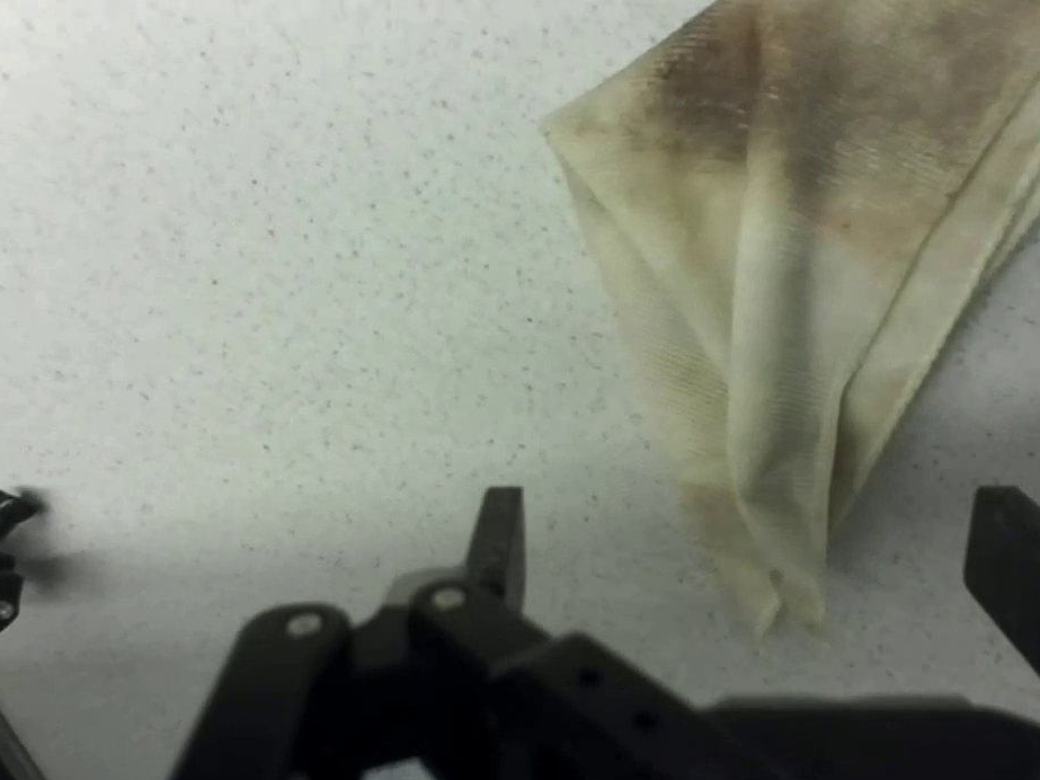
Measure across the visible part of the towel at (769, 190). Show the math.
Actual span ≈ 13.3 cm
Edges: (599, 86), (965, 311)
Apparent span = √((965 - 599)² + (311 - 86)²) = 430 px
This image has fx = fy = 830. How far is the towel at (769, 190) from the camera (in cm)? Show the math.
Distance = focal length × actual span / apparent span = 830 × 13.3 / 430 = 25.7 cm
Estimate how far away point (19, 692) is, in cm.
45.8
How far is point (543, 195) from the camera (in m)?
0.278
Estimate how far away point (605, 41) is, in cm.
25.2
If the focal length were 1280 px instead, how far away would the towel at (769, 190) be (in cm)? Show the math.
Distance = focal length × actual span / apparent span = 1280 × 13.3 / 430 = 39.6 cm
